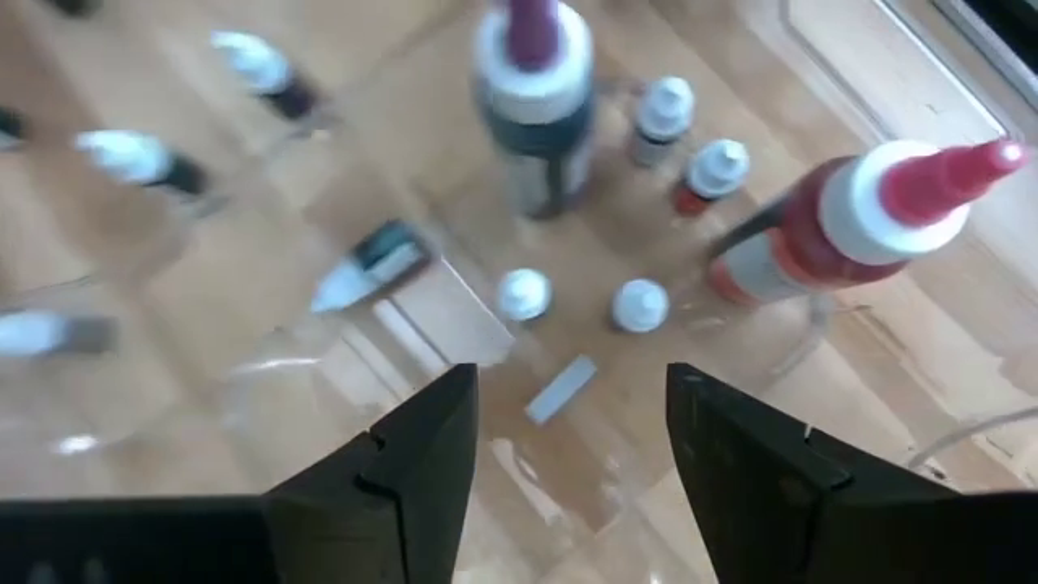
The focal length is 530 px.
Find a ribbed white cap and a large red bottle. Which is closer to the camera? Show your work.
Ribbed white cap: at (719, 164), depth ≈ 18.2 cm
Large red bottle: at (873, 210), depth ≈ 12.2 cm
Compare the depths: 12.2 < 18.2
Closer: large red bottle
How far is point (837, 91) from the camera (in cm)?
22.7
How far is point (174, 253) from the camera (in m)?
0.235
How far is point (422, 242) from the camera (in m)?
0.230
